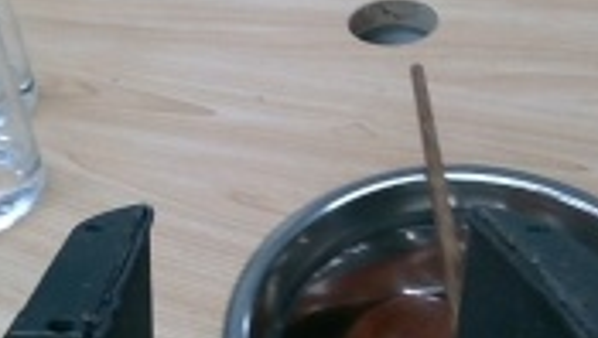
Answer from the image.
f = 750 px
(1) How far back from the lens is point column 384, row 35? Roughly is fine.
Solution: approx. 42 cm
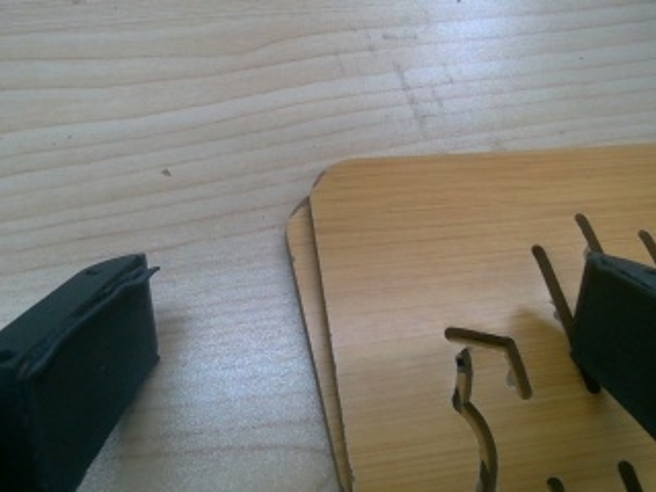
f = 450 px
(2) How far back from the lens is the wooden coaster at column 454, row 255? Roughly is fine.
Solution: approx. 11 cm
